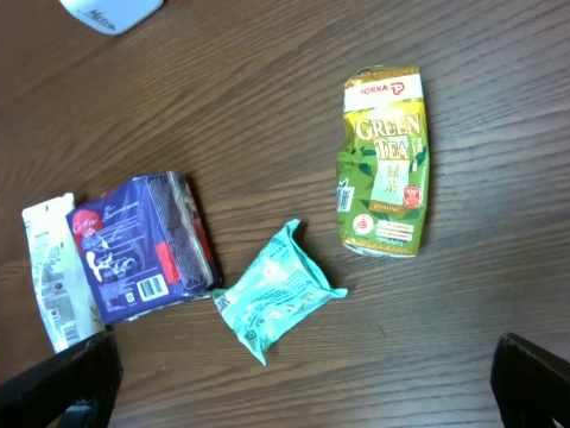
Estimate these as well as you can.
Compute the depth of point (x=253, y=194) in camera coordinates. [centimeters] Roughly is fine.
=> 37 cm
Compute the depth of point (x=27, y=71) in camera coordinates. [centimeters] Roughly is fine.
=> 51 cm
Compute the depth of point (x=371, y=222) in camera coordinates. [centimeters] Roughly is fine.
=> 27 cm
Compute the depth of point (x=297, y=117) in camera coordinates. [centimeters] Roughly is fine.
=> 34 cm
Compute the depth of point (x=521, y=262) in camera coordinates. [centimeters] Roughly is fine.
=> 27 cm
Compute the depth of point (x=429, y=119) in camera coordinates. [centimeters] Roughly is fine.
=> 29 cm
